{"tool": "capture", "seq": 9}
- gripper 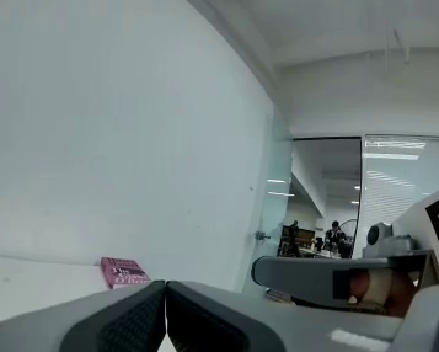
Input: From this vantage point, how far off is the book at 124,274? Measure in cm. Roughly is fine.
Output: about 58 cm
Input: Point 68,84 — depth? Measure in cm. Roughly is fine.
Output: about 55 cm
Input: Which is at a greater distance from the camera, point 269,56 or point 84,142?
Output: point 269,56
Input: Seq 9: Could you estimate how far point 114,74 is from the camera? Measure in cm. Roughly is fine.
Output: about 72 cm
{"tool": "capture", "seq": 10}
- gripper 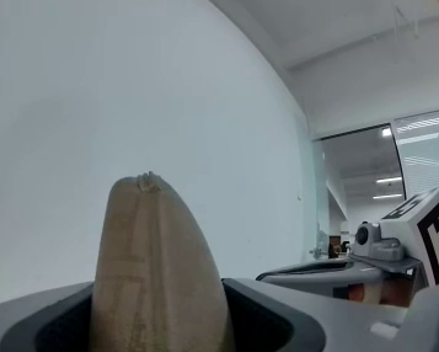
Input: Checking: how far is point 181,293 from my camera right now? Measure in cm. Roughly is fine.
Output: about 6 cm
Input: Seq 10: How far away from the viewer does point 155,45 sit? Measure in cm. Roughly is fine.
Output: about 59 cm
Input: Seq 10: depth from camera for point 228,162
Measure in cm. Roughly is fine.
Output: about 79 cm
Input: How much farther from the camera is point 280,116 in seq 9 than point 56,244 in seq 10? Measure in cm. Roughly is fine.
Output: 219 cm
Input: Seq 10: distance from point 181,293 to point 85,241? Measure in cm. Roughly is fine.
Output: about 39 cm
